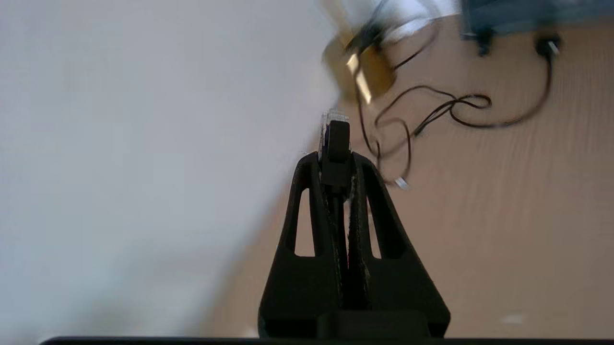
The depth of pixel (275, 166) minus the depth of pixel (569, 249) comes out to 26 centimeters.
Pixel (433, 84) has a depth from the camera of 55 centimeters.
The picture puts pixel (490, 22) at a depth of 55 centimeters.
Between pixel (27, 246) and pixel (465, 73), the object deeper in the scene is pixel (465, 73).
